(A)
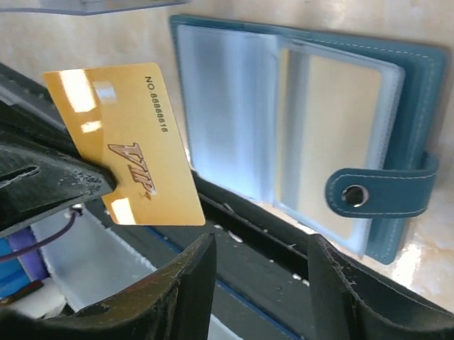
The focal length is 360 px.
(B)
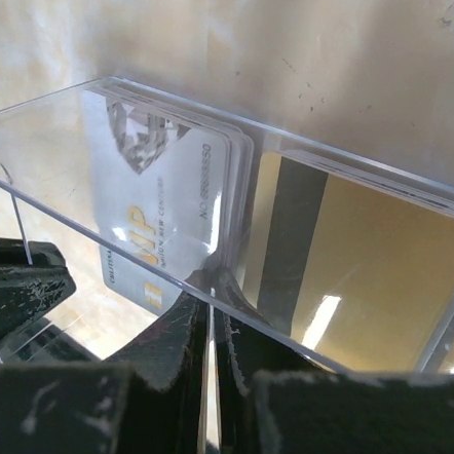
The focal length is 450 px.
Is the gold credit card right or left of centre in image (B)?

right

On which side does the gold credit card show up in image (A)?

left

